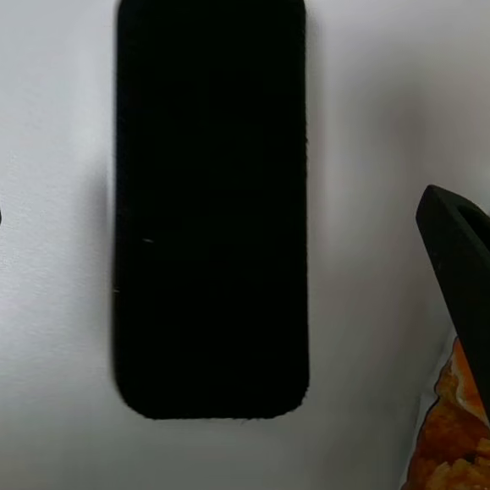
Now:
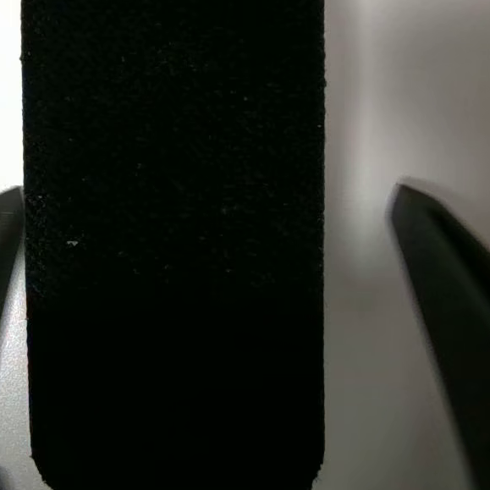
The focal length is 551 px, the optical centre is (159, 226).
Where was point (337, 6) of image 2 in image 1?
[310, 85]
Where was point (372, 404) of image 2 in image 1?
[335, 361]
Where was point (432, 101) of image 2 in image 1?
[374, 150]
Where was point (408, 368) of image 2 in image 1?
[359, 335]
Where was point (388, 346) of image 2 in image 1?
[346, 319]
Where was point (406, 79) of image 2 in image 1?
[356, 135]
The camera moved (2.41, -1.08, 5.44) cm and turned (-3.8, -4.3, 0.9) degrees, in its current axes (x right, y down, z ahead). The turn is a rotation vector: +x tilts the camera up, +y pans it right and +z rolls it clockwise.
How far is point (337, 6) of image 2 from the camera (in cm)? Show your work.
Same point in image 1: (310, 85)
Lens distortion: small
Corrected for the turn = (310, 85) rotated by (3.8, 4.3, -0.9) degrees = (356, 39)
Shift in y = 39 − 6 = 33 px
Pixels from centre = 39 − 226 = -187 px
Depth = (focal length × move down − pixels from centre × move ahead) ÷ shift = (551 × (-1.08) − (-187) × 5.44) ÷ 33 = (-595.08 − (-1017.28)) ÷ 33 = 422.2 ÷ 33 = 12.8 cm
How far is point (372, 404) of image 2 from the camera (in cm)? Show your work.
Same point in image 1: (335, 361)
Lens distortion: small
Corrected for the turn = (335, 361) rotated by (3.8, 4.3, -0.9) degrees = (381, 323)
Shift in y = 323 − 404 = -81 px
Pixels from centre = 323 − 226 = 97 px
Depth = (focal length × move down − pixels from centre × move ahead) ÷ shift = (551 × (-1.08) − 97 × 5.44) ÷ (-81) = (-595.08 − 527.68) ÷ (-81) = -1122.76 ÷ (-81) = 13.9 cm
